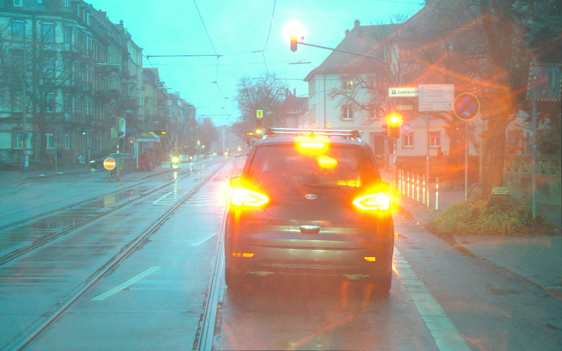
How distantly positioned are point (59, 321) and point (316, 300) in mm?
2650

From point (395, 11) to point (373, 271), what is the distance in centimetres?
3093

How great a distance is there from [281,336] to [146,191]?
44.5 metres

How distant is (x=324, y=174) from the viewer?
1044 centimetres

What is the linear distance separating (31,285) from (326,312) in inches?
149

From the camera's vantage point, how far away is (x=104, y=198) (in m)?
52.0

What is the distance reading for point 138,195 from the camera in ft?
172

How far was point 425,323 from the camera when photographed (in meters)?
9.47

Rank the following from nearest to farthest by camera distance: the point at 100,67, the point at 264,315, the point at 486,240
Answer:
1. the point at 264,315
2. the point at 486,240
3. the point at 100,67

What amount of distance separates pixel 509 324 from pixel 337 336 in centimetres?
197

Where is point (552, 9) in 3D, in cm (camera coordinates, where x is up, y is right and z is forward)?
(415, 704, 2585)

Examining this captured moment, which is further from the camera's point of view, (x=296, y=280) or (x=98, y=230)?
(x=98, y=230)

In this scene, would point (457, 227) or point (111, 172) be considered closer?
point (457, 227)

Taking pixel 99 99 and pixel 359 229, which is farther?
pixel 99 99

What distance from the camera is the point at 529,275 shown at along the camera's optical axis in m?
13.4

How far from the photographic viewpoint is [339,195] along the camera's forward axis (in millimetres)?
10326

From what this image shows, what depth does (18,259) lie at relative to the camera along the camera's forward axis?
14.7 meters

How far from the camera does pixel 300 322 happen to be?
9.32 metres

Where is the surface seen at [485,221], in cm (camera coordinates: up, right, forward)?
(-96, 401, 1946)

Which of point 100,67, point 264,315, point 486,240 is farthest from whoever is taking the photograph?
point 100,67

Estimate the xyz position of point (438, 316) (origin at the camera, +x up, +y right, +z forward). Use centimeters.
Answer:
(-140, 155, 977)

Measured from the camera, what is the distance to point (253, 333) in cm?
861

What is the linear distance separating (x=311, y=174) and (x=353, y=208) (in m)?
0.57
